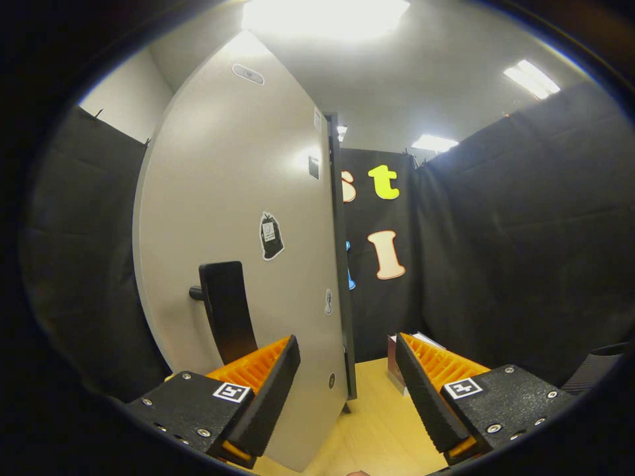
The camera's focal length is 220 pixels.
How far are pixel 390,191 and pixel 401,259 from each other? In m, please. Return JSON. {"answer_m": 0.71}
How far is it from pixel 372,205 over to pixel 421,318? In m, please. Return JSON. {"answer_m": 1.07}
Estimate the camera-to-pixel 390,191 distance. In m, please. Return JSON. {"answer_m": 1.76}
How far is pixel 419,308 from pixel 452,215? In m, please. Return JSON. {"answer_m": 0.80}
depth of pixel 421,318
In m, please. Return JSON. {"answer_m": 1.30}
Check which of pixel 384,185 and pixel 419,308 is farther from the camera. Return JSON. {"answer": "pixel 384,185"}
